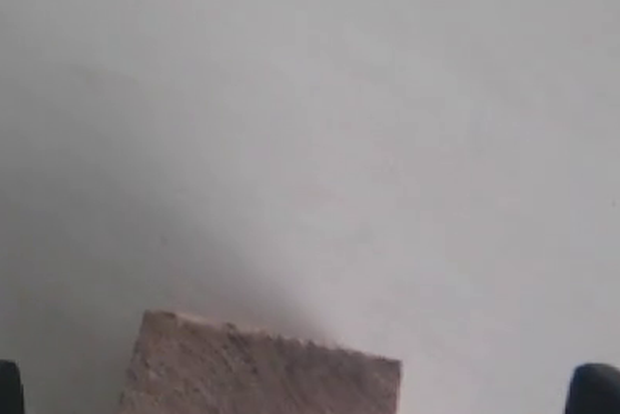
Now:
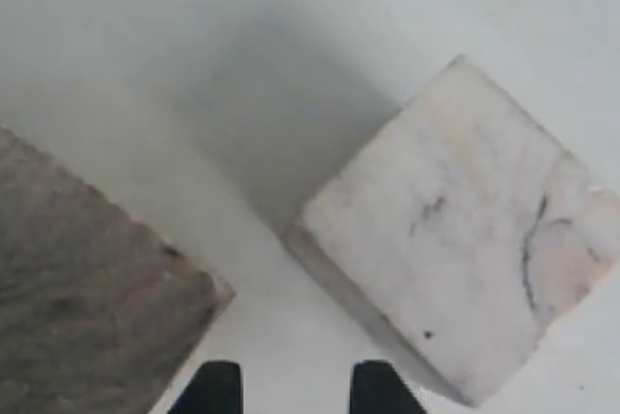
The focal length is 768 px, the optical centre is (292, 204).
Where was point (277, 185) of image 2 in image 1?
out of view
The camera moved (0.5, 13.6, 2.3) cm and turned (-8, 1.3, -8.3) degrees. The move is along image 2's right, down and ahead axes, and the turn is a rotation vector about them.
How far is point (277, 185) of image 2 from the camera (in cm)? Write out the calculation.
In image 1: out of view, so can't triangulate
Estimated depth ≈ 15.3 cm
